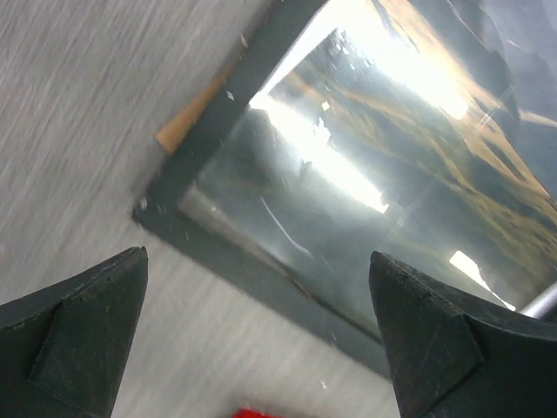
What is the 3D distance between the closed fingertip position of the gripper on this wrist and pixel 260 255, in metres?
0.118

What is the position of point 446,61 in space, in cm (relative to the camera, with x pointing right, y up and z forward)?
(10.8, 9.5, 24.6)

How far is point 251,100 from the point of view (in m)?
0.234

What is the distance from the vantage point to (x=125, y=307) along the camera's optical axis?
0.404 feet

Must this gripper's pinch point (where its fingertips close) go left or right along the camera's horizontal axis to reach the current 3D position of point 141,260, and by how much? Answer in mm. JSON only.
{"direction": "left", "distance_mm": 43}

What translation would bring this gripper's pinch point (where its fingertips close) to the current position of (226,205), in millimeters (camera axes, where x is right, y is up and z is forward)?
(-26, 21, 103)

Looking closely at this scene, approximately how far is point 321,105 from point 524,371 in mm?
202

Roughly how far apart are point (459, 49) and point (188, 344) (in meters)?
0.277

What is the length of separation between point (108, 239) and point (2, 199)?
0.221 feet

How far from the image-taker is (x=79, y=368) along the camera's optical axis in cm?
9.2

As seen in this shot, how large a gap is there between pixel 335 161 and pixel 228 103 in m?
0.080

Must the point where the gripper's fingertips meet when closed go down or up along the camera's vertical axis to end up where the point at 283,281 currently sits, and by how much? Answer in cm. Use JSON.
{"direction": "down", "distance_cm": 3.4}

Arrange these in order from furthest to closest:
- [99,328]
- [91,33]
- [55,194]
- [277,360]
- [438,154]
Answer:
[277,360] → [438,154] → [55,194] → [91,33] → [99,328]

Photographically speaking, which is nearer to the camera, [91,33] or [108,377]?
[108,377]

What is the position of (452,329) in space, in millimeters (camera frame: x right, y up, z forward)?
(39, -27, 84)

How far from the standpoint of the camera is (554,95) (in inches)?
10.46

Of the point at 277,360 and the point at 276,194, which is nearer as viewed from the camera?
the point at 276,194

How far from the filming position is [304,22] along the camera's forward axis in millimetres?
226

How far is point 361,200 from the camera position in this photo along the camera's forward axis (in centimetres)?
26.5

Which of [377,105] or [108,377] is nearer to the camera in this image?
[108,377]

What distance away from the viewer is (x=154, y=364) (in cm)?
27.9

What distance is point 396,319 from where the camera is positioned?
0.389 feet

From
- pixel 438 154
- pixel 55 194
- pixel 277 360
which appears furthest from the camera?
pixel 277 360

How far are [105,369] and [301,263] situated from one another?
17.9cm

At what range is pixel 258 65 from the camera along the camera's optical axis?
229 millimetres

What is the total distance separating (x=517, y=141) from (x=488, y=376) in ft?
0.822

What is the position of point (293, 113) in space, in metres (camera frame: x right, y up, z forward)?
(0.009, 0.061, 0.240)
